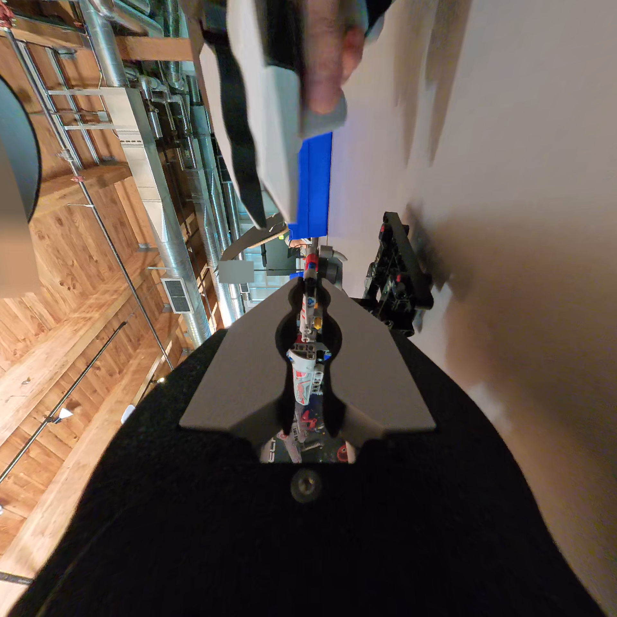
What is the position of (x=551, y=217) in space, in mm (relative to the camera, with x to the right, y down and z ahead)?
(72, -27, 77)

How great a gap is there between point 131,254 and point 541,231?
4971 millimetres

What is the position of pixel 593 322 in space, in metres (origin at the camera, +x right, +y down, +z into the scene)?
(0.073, 0.004, 0.066)

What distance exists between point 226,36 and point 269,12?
6.8cm

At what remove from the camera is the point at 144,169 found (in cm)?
317.1

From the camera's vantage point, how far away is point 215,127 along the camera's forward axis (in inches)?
6.46

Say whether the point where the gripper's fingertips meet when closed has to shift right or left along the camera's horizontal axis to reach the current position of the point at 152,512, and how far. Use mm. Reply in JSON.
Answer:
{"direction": "left", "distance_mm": 28}

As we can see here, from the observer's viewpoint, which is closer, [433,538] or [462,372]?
[433,538]

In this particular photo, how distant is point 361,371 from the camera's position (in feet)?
0.262

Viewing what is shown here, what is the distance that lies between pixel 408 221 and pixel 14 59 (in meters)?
4.304

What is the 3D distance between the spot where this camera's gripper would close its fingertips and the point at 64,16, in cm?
468.1

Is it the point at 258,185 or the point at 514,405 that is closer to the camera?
the point at 514,405

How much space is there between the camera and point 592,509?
6.7 centimetres

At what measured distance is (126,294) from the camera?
3394 millimetres

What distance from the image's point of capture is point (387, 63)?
0.215 meters

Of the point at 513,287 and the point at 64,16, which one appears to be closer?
the point at 513,287

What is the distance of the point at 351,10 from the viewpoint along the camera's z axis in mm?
126

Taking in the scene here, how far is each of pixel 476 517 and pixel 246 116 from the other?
0.201 meters

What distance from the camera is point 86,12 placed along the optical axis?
2405 mm

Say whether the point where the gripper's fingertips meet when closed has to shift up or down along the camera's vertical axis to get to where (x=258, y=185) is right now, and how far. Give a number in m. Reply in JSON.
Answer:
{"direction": "up", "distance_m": 0.065}

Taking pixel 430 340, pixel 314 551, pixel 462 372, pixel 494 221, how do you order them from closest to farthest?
pixel 314 551 → pixel 494 221 → pixel 462 372 → pixel 430 340

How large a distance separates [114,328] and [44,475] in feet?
5.820

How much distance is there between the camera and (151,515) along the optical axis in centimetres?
4.6

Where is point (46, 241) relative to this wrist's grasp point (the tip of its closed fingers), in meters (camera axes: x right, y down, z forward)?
(-2.726, -0.678, 2.537)

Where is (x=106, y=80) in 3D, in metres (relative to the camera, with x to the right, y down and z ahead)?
(-2.128, -2.398, 2.723)

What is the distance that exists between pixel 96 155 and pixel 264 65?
4543 mm

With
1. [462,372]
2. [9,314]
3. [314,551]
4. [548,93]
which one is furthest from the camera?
[9,314]
